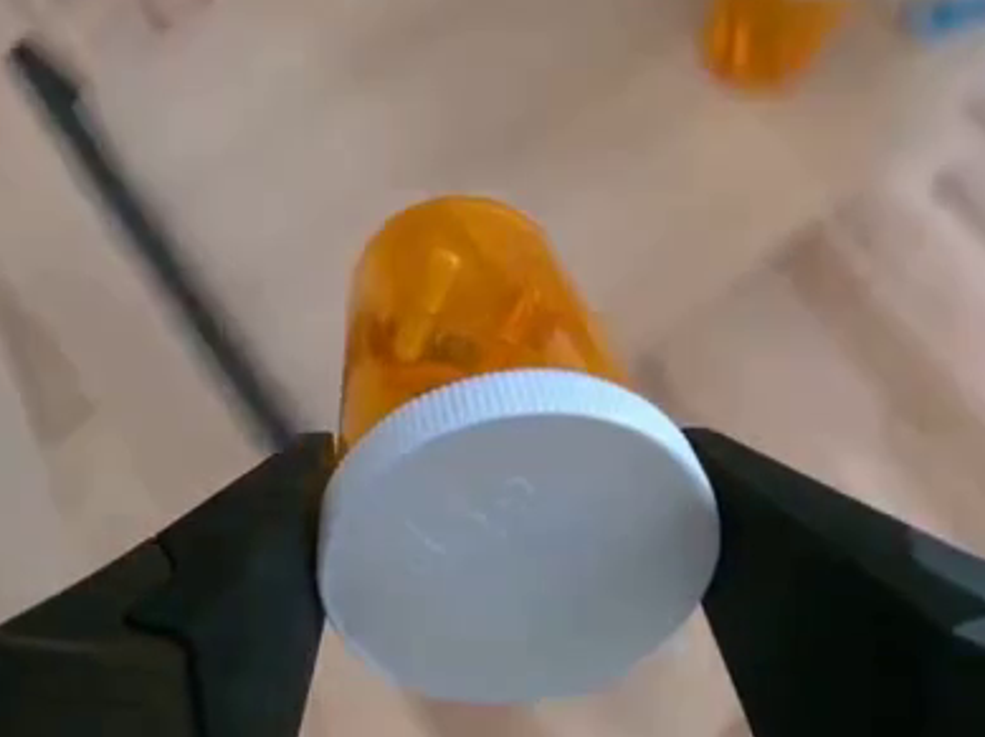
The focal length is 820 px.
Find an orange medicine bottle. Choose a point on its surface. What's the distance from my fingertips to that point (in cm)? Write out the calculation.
Where the fingertips would meet: at (524, 463), depth ≈ 10.9 cm
Orange medicine bottle: at (517, 525), depth ≈ 8.5 cm
Ahead = object depth − fingertip depth = 8.5 − 10.9 = -2.4 cm
Right of the fingertips ≈ -0.3 cm
Down from the fingertips ≈ 0.2 cm
Distance = √(ahead² + right² + down²) = √((-2.4)² + (-0.3)² + 0.2²) = 2.4 cm
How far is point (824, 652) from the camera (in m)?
0.07
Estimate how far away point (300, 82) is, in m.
0.30
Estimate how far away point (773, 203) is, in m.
0.27
